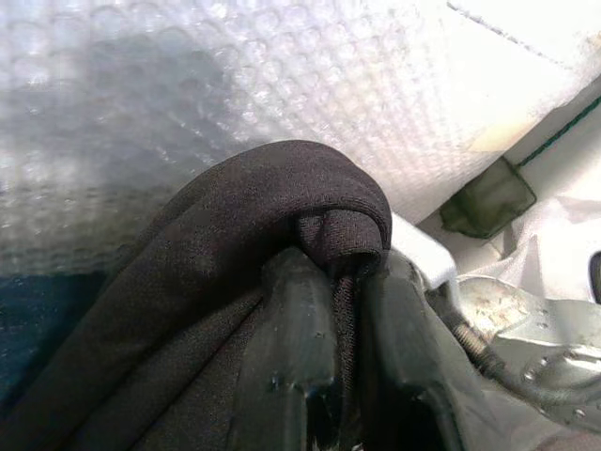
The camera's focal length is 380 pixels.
Depth-wise, the surface at (490, 261) or the surface at (301, 220): which comes first?
The surface at (301, 220)
Depth-wise, the surface at (42, 201) or the surface at (474, 17): which comes first?
The surface at (42, 201)
Depth-wise, the surface at (313, 47) or the surface at (553, 63): which comes first?
The surface at (313, 47)
How much is the distance from the surface at (490, 261) to the surface at (474, 17)?
42.3 cm
Are the camera and the surface at (245, 112) separated by more than 9 cm?
Yes
